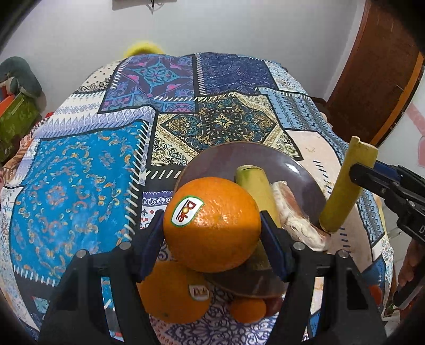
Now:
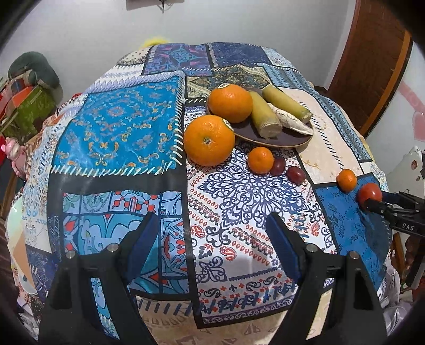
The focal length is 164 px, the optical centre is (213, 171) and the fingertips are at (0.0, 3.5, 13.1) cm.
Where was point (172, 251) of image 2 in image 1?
out of view
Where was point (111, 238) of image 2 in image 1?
out of view
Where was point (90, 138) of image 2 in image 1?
[35, 241]
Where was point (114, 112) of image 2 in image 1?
[54, 197]
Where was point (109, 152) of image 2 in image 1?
[58, 264]
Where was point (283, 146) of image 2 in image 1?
[280, 293]
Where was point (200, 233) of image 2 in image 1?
out of view
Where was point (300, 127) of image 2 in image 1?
[315, 245]
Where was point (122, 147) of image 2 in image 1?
[69, 262]
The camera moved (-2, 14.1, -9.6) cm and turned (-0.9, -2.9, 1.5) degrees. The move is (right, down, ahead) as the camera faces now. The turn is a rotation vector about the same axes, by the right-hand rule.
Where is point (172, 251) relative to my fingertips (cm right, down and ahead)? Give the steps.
Match in image 1: out of view, so can't triangulate
Depth by eye ≈ 14.5 cm
Right of the camera ≈ -4.0 cm
Down from the camera ≈ 8.0 cm
From the fingertips = (right, down, depth) − fingertips = (-4.0, 8.0, 14.5) − (0.0, 3.5, 13.1) = (-4.0, 4.5, 1.4) cm
If I closed now, would that point be between the fingertips? no
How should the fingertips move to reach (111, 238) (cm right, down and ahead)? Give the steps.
Match in image 1: out of view, so can't triangulate
Depth by eye ≈ 14.0 cm
Right of the camera ≈ -10.9 cm
Down from the camera ≈ 7.2 cm
From the fingertips = (right, down, depth) − fingertips = (-10.9, 7.2, 14.0) − (0.0, 3.5, 13.1) = (-10.9, 3.7, 0.9) cm
If I closed now, would that point be between the fingertips? no
